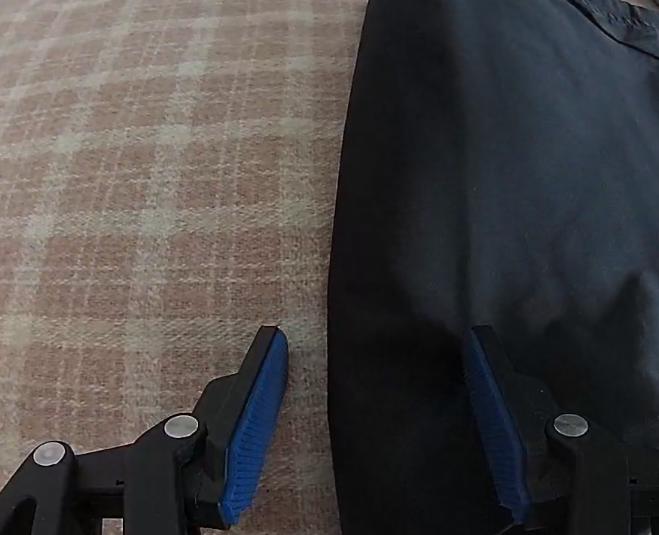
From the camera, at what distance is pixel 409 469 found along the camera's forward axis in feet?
0.358

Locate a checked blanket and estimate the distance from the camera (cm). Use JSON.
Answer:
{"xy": [84, 170], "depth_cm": 15.9}

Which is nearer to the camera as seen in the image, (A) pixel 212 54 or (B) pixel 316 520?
(B) pixel 316 520

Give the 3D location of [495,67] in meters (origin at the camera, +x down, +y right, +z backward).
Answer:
(-0.078, 0.065, -0.161)

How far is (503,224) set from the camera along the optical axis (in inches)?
5.58

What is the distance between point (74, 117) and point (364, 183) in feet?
0.432

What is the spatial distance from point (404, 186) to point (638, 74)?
154mm

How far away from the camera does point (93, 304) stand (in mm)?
134

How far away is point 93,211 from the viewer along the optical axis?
0.150m

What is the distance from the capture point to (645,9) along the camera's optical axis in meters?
0.202

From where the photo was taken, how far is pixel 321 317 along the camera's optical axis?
0.136m

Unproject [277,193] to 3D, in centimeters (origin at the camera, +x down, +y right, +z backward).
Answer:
(-2.5, -1.8, -15.5)

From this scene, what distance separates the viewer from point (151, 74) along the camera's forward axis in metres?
0.185

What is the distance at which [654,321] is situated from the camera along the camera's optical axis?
127 mm

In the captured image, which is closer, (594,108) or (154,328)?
(154,328)

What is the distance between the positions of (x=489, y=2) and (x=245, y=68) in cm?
11.3

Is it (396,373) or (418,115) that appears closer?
(396,373)

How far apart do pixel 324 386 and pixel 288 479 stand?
28 millimetres
